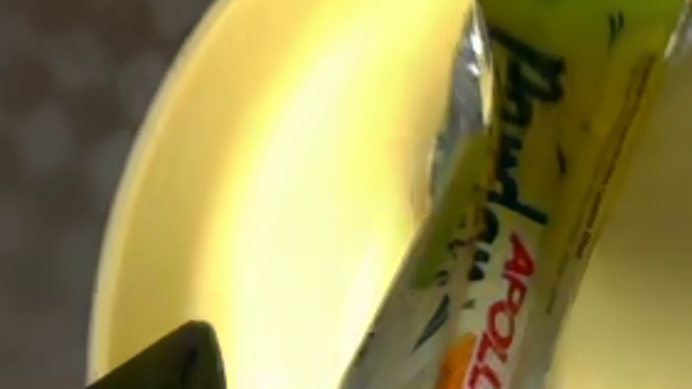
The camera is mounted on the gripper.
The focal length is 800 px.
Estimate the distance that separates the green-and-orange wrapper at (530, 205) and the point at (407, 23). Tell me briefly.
Estimated: 3.8 cm.
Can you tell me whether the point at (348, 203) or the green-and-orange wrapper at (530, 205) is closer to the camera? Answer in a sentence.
The green-and-orange wrapper at (530, 205) sits closer.
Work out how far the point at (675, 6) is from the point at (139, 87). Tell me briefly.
About 10.2 cm, straight-line.
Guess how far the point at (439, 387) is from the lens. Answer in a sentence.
The depth is 11.7 cm.
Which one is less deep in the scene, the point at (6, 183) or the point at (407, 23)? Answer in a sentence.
It's the point at (407, 23).
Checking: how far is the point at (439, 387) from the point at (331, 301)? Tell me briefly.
3.1 cm or so.
